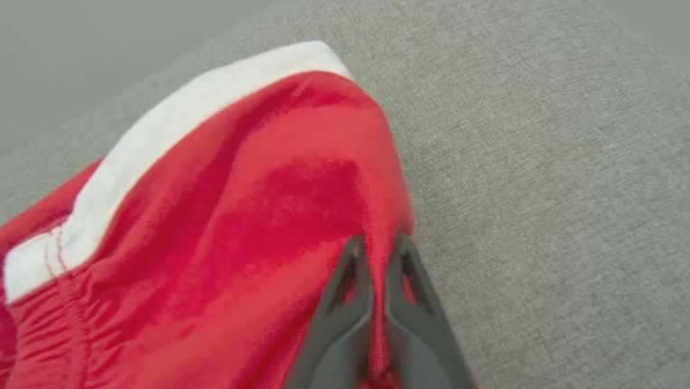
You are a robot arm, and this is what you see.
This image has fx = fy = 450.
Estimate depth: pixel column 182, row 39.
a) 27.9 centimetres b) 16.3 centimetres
a
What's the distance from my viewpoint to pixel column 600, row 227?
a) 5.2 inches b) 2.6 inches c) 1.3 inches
a
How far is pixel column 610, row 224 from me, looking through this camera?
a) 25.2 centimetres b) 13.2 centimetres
b
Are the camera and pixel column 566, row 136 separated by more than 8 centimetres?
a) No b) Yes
b
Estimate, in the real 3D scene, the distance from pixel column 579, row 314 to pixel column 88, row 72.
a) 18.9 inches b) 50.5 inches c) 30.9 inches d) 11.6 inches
d
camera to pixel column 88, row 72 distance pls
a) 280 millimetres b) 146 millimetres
a
